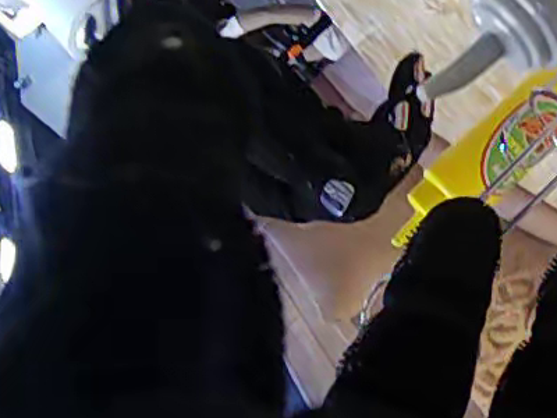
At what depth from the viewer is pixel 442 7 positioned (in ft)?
1.86

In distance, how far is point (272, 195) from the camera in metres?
0.35

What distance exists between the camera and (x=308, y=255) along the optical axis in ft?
3.07

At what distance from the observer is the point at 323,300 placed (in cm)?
85.5

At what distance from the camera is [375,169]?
0.34 m

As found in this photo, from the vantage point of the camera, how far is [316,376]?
2.561 feet

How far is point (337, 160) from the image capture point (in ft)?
1.11
